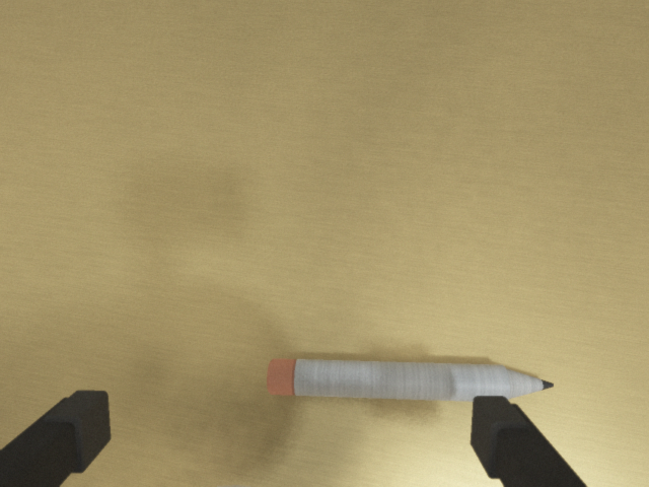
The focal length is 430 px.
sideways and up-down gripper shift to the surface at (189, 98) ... left by 0.063 m, then up by 0.115 m
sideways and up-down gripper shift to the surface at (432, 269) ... right by 0.058 m, then up by 0.032 m
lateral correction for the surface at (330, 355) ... right
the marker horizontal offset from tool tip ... right by 0.038 m
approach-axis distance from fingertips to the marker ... 0.033 m
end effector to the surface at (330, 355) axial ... 0.051 m
